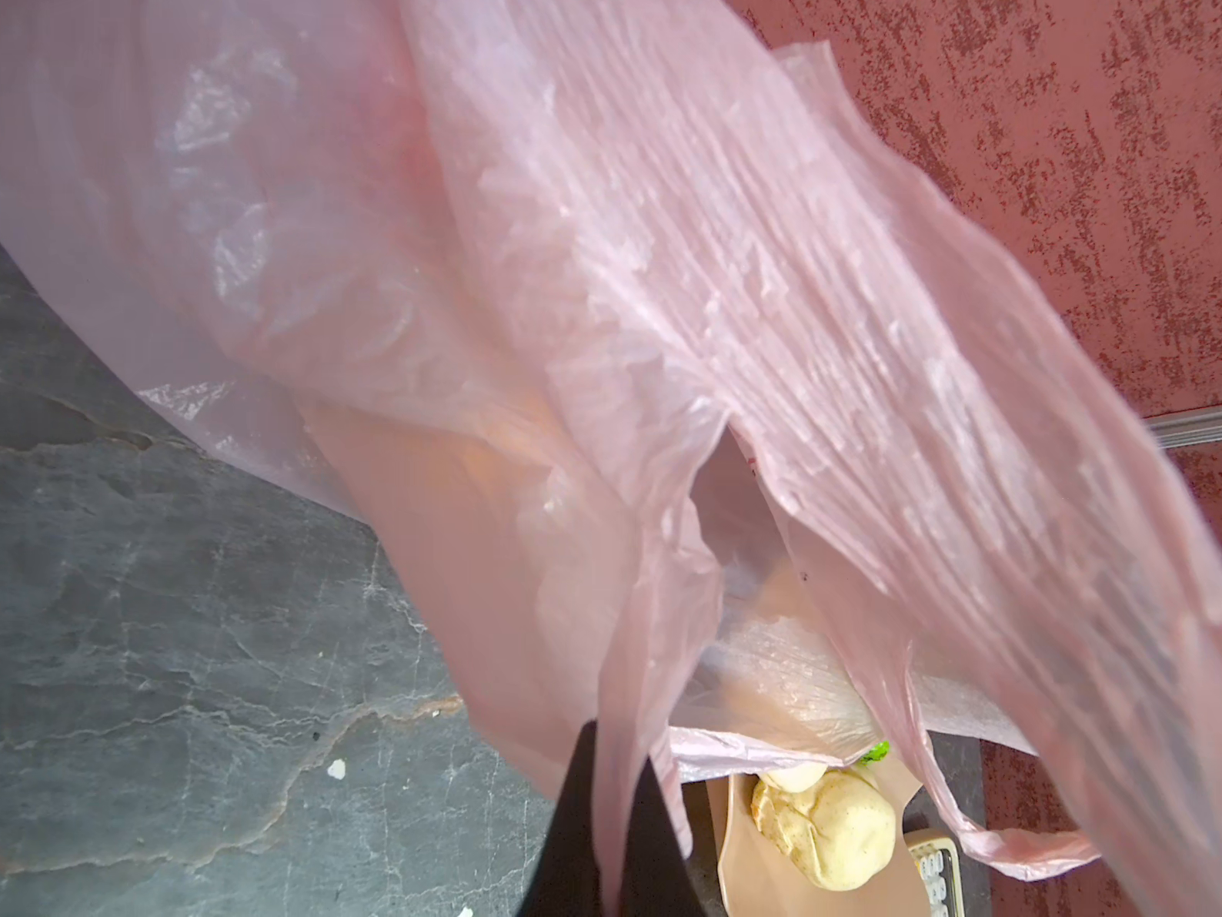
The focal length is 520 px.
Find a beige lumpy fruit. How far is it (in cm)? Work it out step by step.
Position in the image: (829, 825)
Edge pixels: (789, 858), (865, 779)
Apparent size = sqrt((865 - 789)^2 + (858 - 779)^2) = 110 px
Physical size ≈ 6.2 cm
Depth = focal length * physical size / apparent size = 520 * 6.2 / 110 = 29.3 cm
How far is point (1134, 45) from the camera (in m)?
0.41
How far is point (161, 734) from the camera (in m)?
0.16
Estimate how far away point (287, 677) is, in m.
0.18
